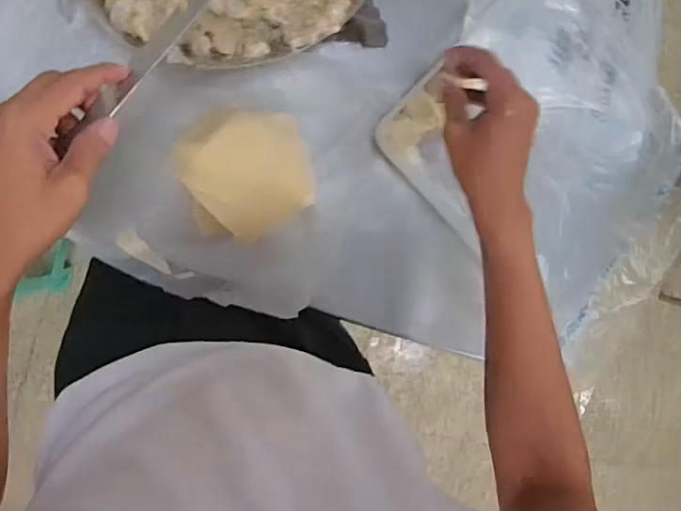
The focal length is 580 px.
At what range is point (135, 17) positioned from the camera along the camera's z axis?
1.347 feet

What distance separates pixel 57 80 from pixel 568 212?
525 mm

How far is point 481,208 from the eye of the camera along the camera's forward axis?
0.426 meters

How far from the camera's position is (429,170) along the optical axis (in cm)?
53.5

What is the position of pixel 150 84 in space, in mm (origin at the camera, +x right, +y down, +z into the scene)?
(-170, -153, 484)

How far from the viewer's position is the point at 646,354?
181.2 cm

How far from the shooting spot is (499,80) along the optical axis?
0.415 metres

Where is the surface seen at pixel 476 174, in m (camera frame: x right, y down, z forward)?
(0.104, -0.058, 0.425)

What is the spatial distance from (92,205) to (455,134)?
0.324 metres

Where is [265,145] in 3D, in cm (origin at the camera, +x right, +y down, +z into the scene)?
(-6.2, -9.1, 47.2)

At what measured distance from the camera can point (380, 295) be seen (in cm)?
61.0

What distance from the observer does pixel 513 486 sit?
16.75 inches

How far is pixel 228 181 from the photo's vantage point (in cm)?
46.3

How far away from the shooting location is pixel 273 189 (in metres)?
0.481
